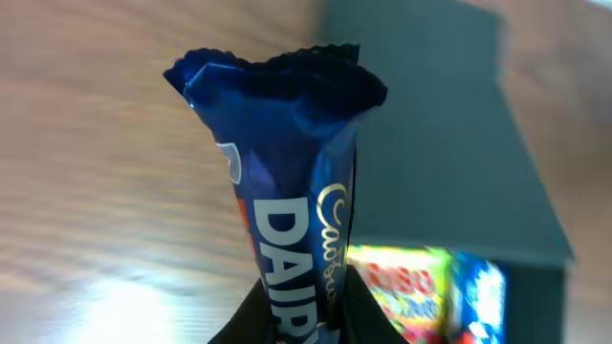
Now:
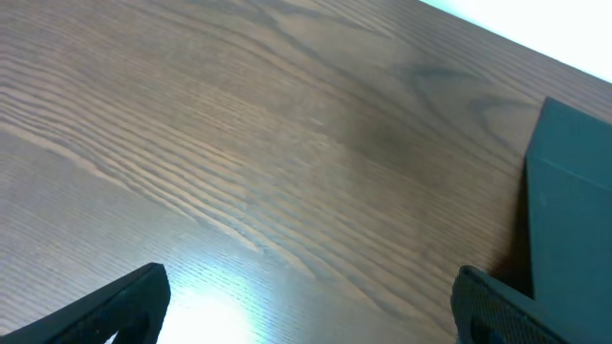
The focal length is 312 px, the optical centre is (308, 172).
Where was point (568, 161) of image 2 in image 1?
[368, 36]
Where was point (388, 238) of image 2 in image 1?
[155, 196]
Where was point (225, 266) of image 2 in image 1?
out of view
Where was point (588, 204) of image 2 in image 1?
[393, 81]
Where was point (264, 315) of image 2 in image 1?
out of view
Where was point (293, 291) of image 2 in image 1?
[22, 320]
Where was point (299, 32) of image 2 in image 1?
out of view
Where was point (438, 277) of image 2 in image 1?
[238, 225]
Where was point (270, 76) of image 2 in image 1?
out of view
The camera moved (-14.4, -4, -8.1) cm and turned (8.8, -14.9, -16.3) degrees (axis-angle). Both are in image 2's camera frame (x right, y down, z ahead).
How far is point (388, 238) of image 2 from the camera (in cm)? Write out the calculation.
Same point in image 1: (155, 196)
Lens distortion: small
Corrected for the turn = (155, 196) rotated by (-8.8, 14.9, 16.3) degrees = (237, 210)
Parallax in x = 237 − 388 = -151 px
Pixels from centre = 237 − 308 = -71 px
Depth = (focal length × move right − pixels from centre × move ahead) / parallax = (312 × (-14.4) − (-71) × (-8.1)) / (-151) = (-4492.8 − 575.1) / (-151) = -5067.9 / (-151) = 33.6 cm
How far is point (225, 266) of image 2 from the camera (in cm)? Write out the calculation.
Same point in image 1: out of view, so can't triangulate
Depth by eye ≈ 32.2 cm
